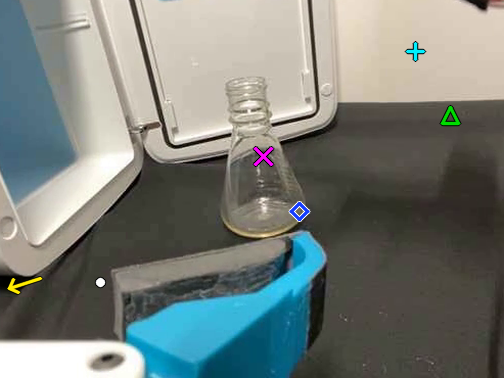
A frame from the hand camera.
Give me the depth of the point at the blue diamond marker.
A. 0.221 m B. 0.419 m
B. 0.419 m

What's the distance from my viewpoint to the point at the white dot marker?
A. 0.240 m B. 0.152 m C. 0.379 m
C. 0.379 m

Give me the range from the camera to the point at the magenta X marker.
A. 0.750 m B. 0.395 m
B. 0.395 m

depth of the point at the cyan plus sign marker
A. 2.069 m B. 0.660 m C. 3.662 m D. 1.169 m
B. 0.660 m

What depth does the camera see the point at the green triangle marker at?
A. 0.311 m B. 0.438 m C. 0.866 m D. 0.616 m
D. 0.616 m

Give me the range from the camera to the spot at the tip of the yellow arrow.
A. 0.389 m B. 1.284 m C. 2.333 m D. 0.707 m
A. 0.389 m

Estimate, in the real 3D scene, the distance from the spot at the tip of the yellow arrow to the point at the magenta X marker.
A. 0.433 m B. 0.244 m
B. 0.244 m

